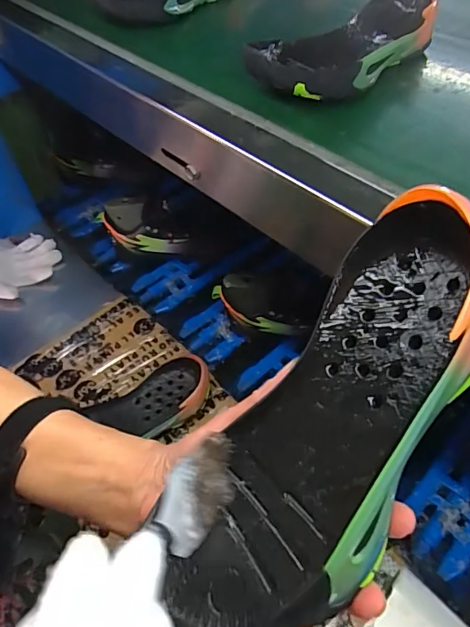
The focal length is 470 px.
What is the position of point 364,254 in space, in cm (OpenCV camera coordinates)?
(6.9, -3.2, 24.5)

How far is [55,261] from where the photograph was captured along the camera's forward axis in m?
0.854

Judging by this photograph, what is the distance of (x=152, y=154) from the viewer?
1.730ft

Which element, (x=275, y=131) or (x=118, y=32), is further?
(x=118, y=32)

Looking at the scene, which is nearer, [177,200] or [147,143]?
[147,143]

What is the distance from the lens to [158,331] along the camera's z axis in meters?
0.746

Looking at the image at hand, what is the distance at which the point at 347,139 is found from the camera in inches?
15.64

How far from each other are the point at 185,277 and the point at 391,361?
654 mm

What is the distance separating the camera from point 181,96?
1.498ft

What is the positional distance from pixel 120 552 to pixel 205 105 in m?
0.380

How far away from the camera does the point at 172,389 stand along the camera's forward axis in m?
0.666

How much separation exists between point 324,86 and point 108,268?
590 millimetres

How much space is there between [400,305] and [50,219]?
0.891 metres

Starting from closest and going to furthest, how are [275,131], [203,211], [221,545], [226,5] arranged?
[221,545] → [275,131] → [226,5] → [203,211]

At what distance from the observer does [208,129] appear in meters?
0.411

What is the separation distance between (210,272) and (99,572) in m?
0.683

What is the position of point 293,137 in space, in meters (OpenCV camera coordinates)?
(0.051, -0.154, 0.401)

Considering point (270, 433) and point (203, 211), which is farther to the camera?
point (203, 211)

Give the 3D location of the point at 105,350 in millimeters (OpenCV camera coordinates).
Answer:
(-195, 55, 736)

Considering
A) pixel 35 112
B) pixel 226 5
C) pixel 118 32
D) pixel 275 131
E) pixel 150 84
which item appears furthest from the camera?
pixel 35 112

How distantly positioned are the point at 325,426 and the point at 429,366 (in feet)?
0.200

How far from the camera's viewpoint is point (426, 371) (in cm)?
21.3

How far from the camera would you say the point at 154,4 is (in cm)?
55.3
